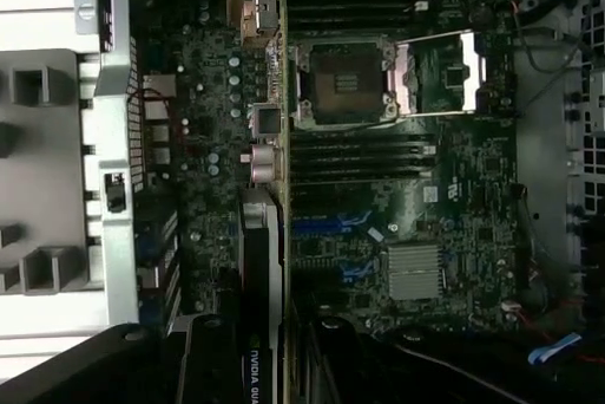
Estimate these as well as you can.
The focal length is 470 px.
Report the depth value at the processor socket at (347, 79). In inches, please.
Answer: 15.0 inches.
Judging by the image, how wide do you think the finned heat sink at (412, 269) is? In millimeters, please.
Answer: 43 millimeters.
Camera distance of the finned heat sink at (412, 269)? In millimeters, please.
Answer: 384 millimeters.
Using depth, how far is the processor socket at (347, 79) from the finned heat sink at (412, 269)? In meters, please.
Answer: 0.166 meters.
